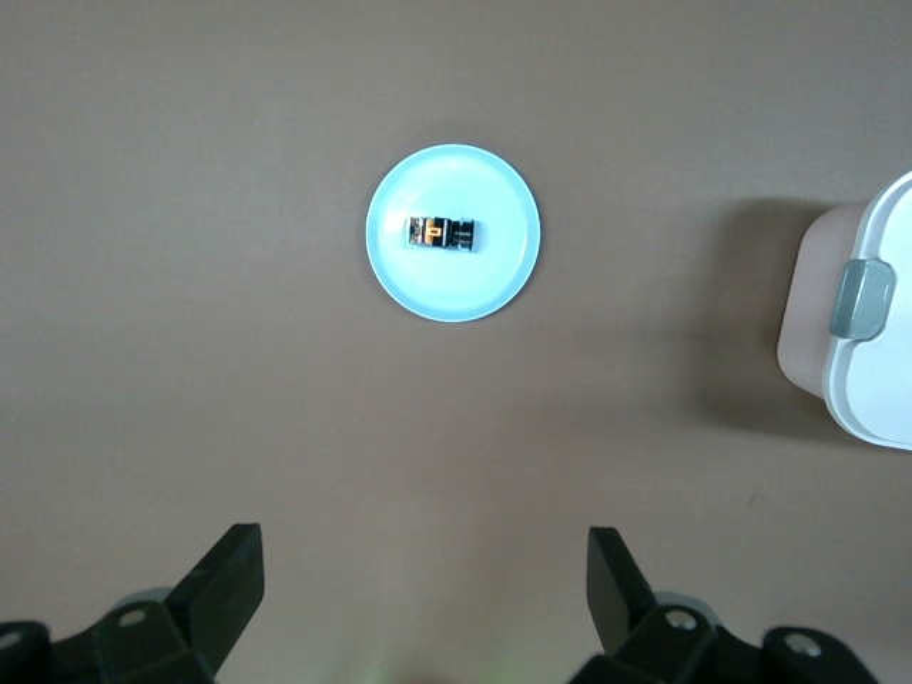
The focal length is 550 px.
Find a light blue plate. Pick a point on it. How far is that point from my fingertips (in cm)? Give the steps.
Where the fingertips would meet: pixel (425, 556), depth ≈ 16.4 cm
Light blue plate: pixel (451, 181), depth ≈ 58.7 cm
Ahead = object depth - fingertip depth = 58.7 - 16.4 = 42.3 cm
Right of the fingertips ≈ 0.0 cm
Down from the fingertips ≈ -23.9 cm
Distance = sqrt(ahead^2 + right^2 + down^2) = sqrt(42.3^2 + 0.0^2 + (-23.9)^2) = 48.6 cm
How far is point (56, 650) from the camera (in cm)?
10.2
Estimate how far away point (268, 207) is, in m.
0.60
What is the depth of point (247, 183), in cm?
60.2
